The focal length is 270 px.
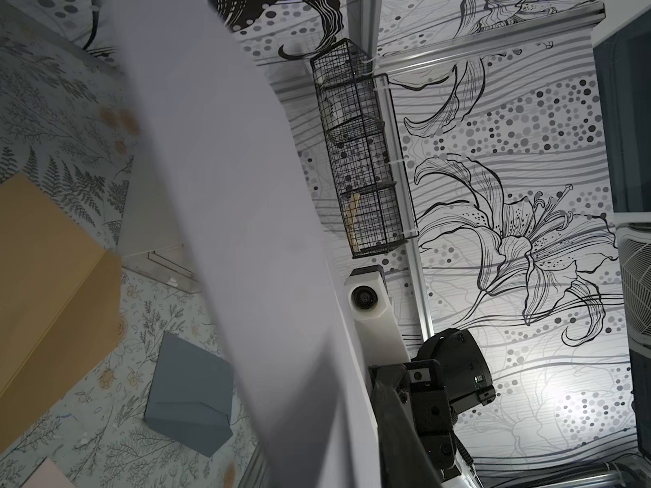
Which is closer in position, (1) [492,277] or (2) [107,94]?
(2) [107,94]

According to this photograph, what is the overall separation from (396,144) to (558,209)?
41.4 cm

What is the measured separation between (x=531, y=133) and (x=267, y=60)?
1.979 ft

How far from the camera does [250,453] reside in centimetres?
61.3

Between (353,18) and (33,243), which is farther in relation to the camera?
(353,18)

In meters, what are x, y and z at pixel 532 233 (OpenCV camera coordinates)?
(0.498, -0.023, 0.614)

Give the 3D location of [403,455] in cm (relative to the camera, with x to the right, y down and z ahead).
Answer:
(1.8, 4.6, 6.3)

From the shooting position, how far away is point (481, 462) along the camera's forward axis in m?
0.678

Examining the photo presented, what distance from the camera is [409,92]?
0.626 m

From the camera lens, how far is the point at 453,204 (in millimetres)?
633

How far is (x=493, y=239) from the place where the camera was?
2.058 feet

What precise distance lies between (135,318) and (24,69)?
0.969 ft

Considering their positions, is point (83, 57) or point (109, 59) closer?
point (83, 57)

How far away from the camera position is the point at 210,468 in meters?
0.490

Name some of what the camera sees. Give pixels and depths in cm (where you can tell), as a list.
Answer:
- tan envelope (27,287): 30.1 cm
- lavender envelope (244,211)

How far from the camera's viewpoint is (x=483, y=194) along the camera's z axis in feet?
2.045

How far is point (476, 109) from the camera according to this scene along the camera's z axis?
613 millimetres

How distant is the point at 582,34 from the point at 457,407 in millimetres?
805
